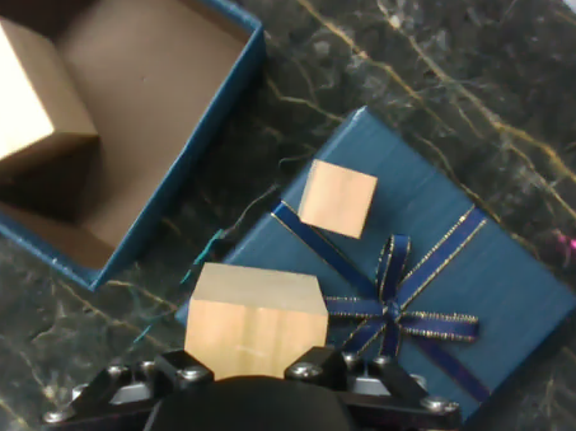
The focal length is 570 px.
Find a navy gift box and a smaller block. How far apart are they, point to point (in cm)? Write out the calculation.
Navy gift box: at (493, 285), depth ≈ 29.5 cm
Smaller block: at (338, 191), depth ≈ 26.6 cm
Offset across the image ≈ 9.6 cm
Depth offset = 29.5 - 26.6 = 2.9 cm
Distance = √(offset across the image² + depth offset²) = √(9.6² + 2.9²) = 10.0 cm
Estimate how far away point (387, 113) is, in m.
0.324
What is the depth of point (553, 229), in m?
0.325
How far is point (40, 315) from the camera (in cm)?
33.7
